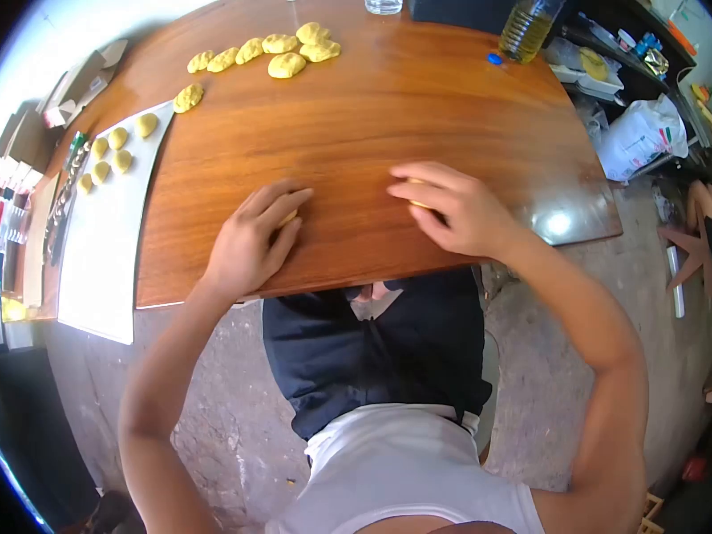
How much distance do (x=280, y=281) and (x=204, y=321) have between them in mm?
106

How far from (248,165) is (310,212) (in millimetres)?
119

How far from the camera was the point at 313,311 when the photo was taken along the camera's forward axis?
0.491 metres

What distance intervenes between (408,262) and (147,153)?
1.554 feet

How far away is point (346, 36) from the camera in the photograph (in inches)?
15.08

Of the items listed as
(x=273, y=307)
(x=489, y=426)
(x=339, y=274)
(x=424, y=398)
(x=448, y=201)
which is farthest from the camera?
(x=489, y=426)

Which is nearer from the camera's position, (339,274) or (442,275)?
(339,274)

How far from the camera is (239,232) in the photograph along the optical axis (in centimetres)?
26.9

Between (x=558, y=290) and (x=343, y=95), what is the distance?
0.389 meters

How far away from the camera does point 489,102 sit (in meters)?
0.338

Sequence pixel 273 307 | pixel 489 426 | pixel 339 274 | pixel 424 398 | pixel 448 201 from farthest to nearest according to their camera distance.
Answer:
pixel 489 426 → pixel 273 307 → pixel 424 398 → pixel 339 274 → pixel 448 201

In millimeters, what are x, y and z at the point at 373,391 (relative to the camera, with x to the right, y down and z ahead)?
(28, 209, 427)

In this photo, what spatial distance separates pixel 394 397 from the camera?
427mm

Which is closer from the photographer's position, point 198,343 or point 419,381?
point 198,343

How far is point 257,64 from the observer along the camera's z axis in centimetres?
37.4

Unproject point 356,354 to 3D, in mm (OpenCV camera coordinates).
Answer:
(0, 151, 458)

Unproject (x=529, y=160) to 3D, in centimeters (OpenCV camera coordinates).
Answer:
(24.8, -15.4, 31.7)

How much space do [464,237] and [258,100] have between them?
0.362 meters

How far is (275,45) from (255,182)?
0.286 m

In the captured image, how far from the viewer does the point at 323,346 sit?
471 mm

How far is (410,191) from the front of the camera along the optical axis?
0.964 feet

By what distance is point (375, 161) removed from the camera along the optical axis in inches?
12.91
